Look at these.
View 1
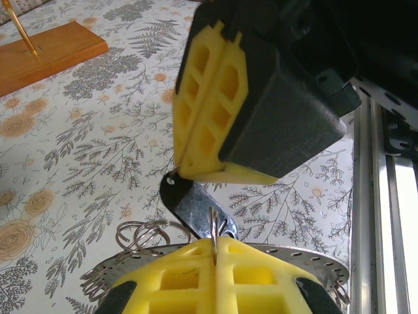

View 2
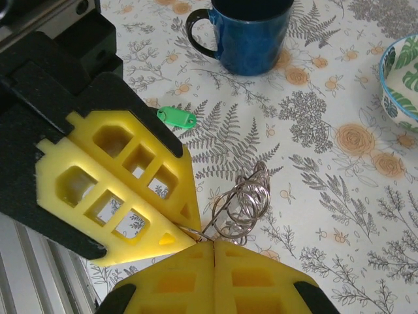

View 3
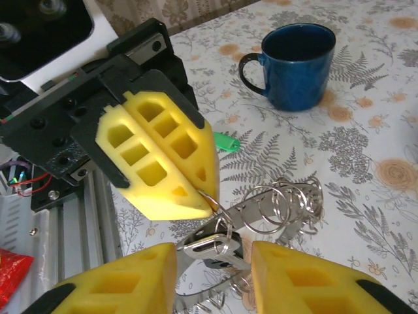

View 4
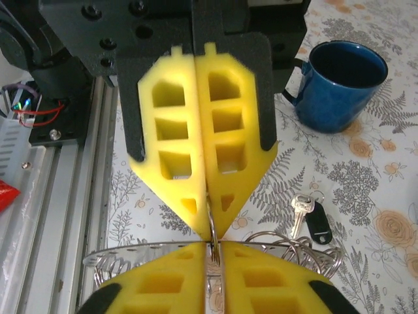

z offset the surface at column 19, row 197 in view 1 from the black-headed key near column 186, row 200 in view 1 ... 0.160 metres
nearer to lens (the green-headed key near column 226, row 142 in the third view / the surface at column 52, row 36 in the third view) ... The surface at column 52, row 36 in the third view
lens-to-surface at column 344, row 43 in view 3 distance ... 0.435 metres
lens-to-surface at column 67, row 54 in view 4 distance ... 0.319 metres
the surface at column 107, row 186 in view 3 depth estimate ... 0.347 metres
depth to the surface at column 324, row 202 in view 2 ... 0.255 metres
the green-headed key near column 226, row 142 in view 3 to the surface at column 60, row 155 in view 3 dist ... 0.232 metres
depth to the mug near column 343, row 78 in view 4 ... 0.343 metres
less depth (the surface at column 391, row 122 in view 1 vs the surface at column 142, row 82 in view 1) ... The surface at column 391, row 122 in view 1
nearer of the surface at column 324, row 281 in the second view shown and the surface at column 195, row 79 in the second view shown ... The surface at column 324, row 281 in the second view shown
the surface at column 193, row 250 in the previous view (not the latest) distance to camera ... 0.132 metres
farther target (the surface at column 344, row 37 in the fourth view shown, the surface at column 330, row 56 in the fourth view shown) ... The surface at column 344, row 37 in the fourth view shown
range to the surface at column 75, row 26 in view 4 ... 0.092 metres
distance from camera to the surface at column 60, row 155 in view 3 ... 0.136 metres
